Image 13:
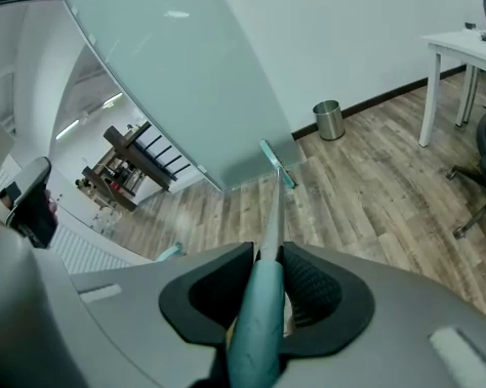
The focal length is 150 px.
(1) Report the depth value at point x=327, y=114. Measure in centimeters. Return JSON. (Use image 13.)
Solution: {"estimate_cm": 98.9}
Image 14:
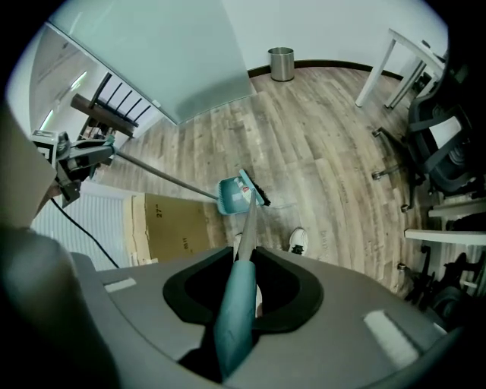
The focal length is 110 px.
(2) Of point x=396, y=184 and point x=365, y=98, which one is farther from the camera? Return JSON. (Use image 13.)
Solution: {"estimate": "point x=365, y=98"}
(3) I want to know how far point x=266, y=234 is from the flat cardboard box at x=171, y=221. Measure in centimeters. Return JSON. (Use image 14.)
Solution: {"estimate_cm": 52.8}
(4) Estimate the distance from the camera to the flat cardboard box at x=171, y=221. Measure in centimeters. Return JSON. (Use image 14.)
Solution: {"estimate_cm": 48.8}
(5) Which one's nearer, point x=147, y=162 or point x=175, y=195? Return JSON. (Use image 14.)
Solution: {"estimate": "point x=175, y=195"}
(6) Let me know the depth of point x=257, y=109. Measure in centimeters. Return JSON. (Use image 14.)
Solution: {"estimate_cm": 82.9}
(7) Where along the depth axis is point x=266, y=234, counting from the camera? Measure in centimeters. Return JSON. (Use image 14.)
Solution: {"estimate_cm": 66.7}
